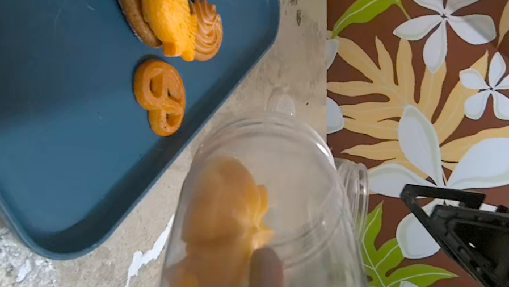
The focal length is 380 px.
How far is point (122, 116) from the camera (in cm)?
21.7
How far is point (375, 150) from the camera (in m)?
0.69
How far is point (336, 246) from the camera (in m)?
0.09
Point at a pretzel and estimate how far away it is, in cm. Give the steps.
Location: (156, 82)
Endpoints: (144, 63), (179, 126)
Apparent span = sqrt((179 - 144)^2 + (126 - 63)^2) = 72 px
Actual span ≈ 4.7 cm
Depth = focal length * actual span / apparent span = 380 * 4.7 / 72 = 24.8 cm
